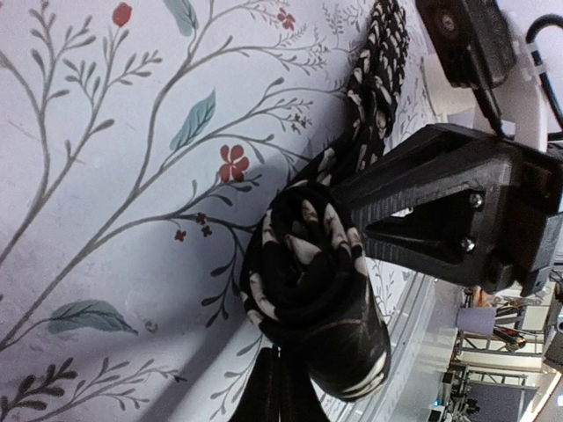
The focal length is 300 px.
Tell me the sideways offset of the black floral cloth @ <308, 294> relative to the end effector.

0.8 cm right

Guess how far the black floral cloth @ <308, 294> is from the lens.

8.1 cm

